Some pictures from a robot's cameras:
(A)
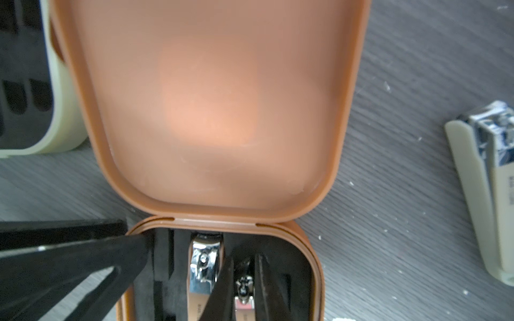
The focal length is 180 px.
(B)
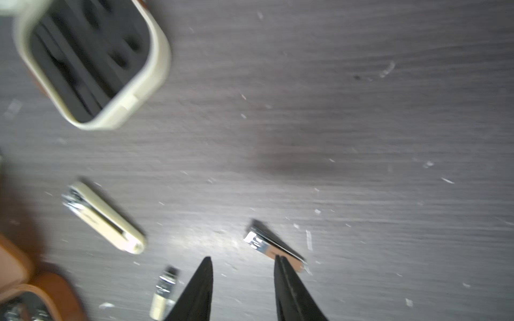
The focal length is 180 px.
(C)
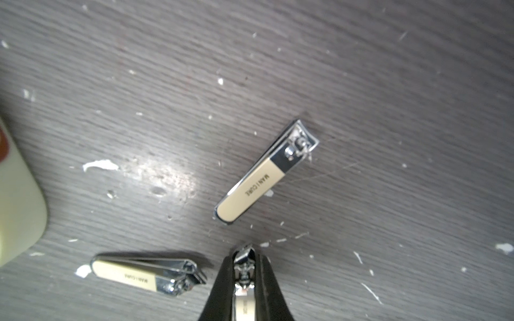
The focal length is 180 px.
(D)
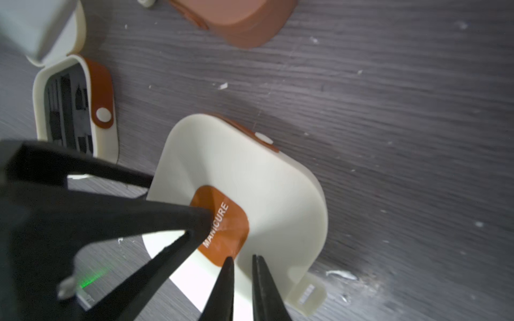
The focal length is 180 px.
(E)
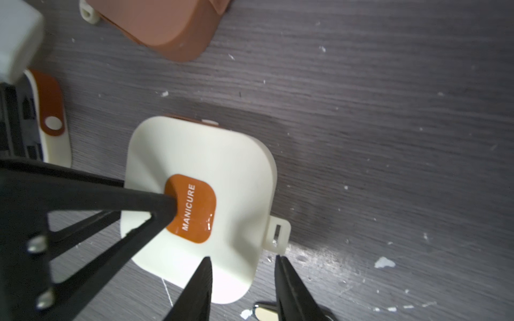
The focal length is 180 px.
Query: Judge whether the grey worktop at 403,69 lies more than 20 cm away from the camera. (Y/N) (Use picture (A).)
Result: N
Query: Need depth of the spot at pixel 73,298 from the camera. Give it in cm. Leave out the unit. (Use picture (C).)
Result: 10
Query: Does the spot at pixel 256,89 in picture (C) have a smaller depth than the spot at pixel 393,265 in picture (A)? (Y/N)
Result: Y
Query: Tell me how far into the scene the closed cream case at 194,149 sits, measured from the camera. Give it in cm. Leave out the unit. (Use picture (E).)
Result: 11
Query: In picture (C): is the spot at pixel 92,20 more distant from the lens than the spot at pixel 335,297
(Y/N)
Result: N
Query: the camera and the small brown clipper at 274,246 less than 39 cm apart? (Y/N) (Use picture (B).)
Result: Y
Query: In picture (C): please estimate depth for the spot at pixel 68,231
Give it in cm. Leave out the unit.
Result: 9
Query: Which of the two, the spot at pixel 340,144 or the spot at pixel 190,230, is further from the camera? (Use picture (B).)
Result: spot at pixel 190,230
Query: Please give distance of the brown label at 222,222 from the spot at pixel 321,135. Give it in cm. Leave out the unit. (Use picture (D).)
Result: 7
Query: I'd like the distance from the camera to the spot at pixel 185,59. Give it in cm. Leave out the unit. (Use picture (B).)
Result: 15
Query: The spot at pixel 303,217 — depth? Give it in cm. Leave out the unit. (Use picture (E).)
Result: 12
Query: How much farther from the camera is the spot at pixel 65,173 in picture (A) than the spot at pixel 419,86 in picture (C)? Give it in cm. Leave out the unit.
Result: 4
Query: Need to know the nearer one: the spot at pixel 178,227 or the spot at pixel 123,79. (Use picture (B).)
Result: spot at pixel 123,79
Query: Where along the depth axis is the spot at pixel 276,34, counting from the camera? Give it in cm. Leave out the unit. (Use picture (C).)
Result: 7
